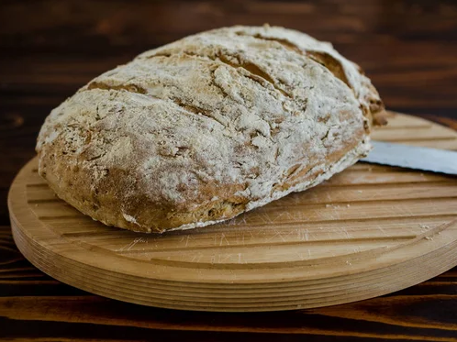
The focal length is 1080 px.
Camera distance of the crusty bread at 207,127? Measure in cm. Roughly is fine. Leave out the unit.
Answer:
63
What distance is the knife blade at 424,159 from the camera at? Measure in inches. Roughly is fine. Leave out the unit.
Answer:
28
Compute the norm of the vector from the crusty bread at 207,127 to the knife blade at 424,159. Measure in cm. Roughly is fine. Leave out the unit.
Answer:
17
